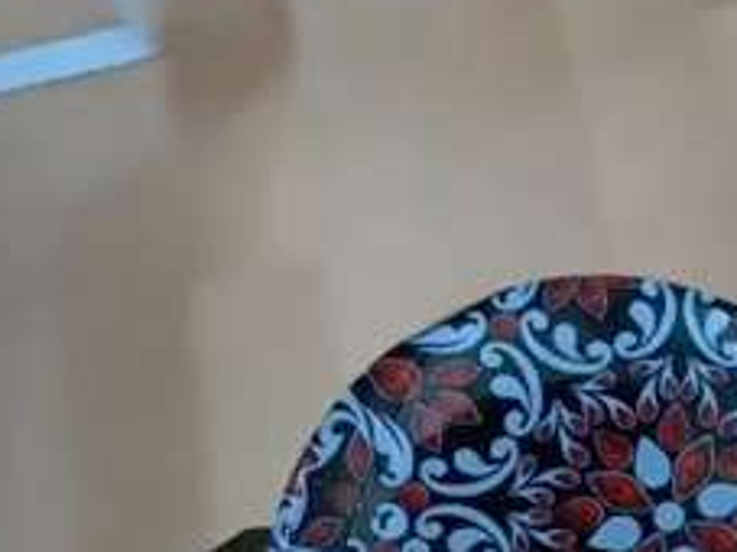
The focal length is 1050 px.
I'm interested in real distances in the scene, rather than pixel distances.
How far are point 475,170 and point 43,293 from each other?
0.155m

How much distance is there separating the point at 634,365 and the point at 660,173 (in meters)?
0.260

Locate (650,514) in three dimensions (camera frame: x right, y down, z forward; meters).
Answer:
(0.025, 0.021, 0.089)

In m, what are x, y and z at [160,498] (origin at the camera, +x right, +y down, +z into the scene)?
(-0.065, 0.071, 0.339)

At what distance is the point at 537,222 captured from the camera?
34.3 cm

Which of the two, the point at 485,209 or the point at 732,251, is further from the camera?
the point at 485,209

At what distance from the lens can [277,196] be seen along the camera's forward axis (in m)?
0.370

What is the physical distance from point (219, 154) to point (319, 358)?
3.41 inches

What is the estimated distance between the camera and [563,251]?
0.336 m

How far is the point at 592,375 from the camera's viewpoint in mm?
92

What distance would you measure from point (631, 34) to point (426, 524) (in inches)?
11.82

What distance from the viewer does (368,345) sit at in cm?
34.0

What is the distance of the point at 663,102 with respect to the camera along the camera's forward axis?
1.141 feet

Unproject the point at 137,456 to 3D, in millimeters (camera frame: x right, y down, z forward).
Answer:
(-74, 59, 346)

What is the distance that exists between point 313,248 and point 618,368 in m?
0.270

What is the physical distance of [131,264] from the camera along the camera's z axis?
37.4 cm

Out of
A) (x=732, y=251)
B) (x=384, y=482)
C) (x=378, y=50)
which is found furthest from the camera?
(x=378, y=50)

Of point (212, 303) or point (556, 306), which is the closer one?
point (556, 306)

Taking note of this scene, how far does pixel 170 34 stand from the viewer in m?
0.407

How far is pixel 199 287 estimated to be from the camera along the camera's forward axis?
0.364 meters

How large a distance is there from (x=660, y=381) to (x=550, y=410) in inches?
0.40

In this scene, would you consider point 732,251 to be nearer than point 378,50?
Yes

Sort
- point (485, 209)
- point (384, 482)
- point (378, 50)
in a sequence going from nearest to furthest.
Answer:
point (384, 482) < point (485, 209) < point (378, 50)
